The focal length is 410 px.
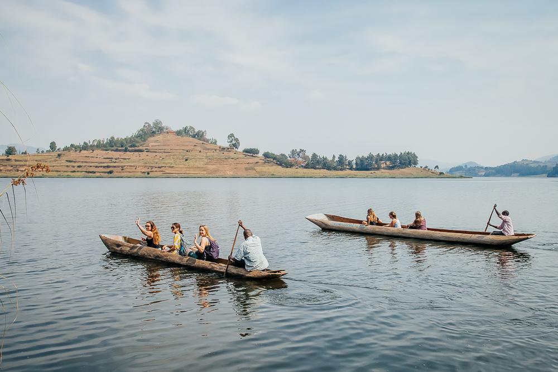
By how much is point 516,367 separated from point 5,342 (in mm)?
12069

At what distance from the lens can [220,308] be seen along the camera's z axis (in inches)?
510

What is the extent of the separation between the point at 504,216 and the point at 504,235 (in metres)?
1.05

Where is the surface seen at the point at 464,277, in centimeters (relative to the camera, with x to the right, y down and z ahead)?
(756, 373, 1658)

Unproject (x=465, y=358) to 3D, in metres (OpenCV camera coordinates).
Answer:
(4.23, 3.92, 9.21)

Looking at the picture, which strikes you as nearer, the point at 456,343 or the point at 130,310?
the point at 456,343

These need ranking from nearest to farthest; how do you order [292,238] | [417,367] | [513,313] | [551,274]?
[417,367]
[513,313]
[551,274]
[292,238]

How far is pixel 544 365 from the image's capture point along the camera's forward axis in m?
8.92

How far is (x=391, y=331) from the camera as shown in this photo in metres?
10.9

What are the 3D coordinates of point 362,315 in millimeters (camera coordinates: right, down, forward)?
(2499, 3853, 12102)

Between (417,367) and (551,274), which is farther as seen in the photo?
(551,274)

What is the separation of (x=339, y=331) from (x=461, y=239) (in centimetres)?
1603

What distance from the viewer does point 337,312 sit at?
488 inches

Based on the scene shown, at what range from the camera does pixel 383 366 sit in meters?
8.92

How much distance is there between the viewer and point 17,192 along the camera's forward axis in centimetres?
7700

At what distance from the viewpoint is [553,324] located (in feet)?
36.7

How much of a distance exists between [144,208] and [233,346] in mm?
39585

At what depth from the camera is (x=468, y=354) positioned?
30.8ft

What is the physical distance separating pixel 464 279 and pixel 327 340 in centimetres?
863

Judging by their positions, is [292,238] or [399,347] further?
[292,238]

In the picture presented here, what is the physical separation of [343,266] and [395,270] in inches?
92.1

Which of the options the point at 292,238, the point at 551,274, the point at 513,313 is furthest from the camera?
the point at 292,238

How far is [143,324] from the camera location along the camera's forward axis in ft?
37.6
